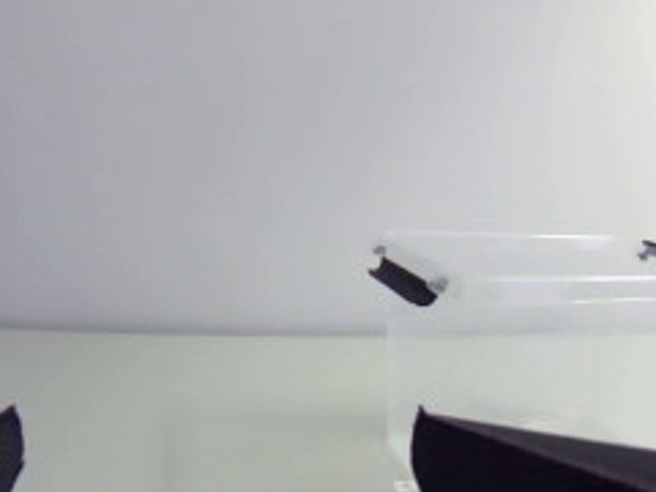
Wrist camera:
**Question:** I need to know if the container at [558, 343] is closer than 900 mm to the camera.
**Answer:** Yes

**Question:** For the point at [441, 471] and the point at [23, 373], which is farther from the camera?
**Answer:** I'd go with the point at [23, 373].

**Question:** How far does the camera sit from the point at [127, 274]? Answer in millimeters.
**Answer:** The point at [127, 274] sits about 769 mm away.

**Question:** Let me know how far beyond the point at [586, 244] the point at [200, 50] sits along the viewing direction. Answer in millimeters.
**Answer:** Close to 165 mm.

**Question:** camera to the point at [435, 343] distance pls
Answer in millimeters.
**Answer:** It's about 399 mm away.

